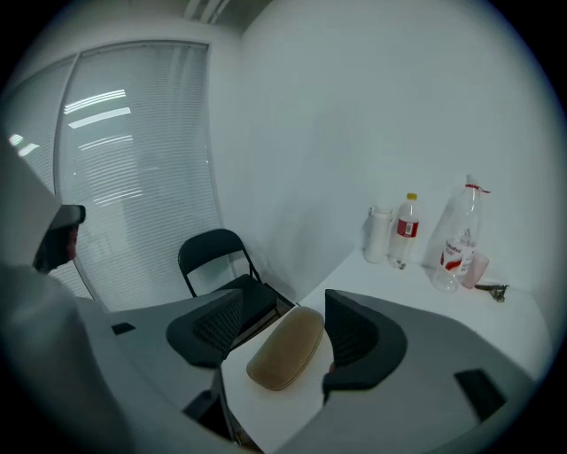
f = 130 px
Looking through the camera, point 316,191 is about 604 mm away.
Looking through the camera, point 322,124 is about 479 mm away.
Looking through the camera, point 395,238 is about 383 mm away.
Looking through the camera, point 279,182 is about 771 mm away.
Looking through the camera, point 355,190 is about 471 mm away.
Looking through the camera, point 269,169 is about 804 mm away.
